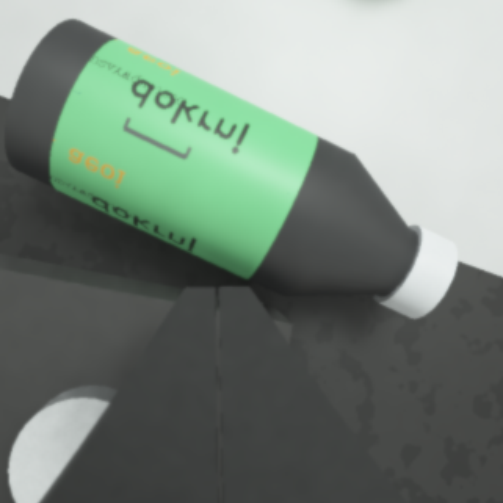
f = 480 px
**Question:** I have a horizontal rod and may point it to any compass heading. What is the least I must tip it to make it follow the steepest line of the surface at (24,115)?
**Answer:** 25 deg.

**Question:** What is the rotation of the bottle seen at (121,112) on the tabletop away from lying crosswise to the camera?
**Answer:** 25 deg.

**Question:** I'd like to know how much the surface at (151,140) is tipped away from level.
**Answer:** 5 deg.

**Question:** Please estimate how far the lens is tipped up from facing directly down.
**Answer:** 6 deg.

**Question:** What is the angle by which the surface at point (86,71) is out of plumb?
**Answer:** 73 deg.

